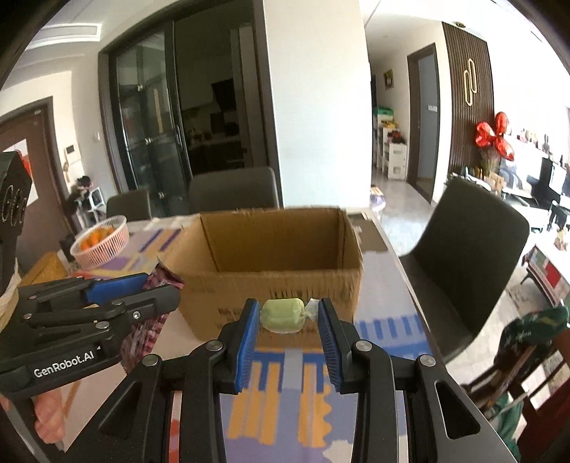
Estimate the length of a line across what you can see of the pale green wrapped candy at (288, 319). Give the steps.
Physical size ≈ 1.9 cm
Edges: (288, 298), (288, 333)
Size in the image = 333 - 298 = 35 px
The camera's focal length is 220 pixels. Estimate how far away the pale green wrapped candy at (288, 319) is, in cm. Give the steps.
Distance from the camera = focal length × physical size / size in the image = 220 × 1.9 / 35 = 11.9 cm
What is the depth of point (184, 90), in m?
2.76
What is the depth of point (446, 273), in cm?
58.1
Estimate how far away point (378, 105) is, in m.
3.59
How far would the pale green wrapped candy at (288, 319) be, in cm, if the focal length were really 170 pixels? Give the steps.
Distance from the camera = focal length × physical size / size in the image = 170 × 1.9 / 35 = 9.2 cm
